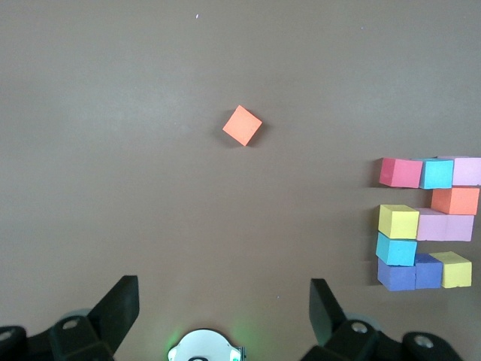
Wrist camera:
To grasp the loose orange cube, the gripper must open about 63 mm.
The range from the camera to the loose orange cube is 610 mm.
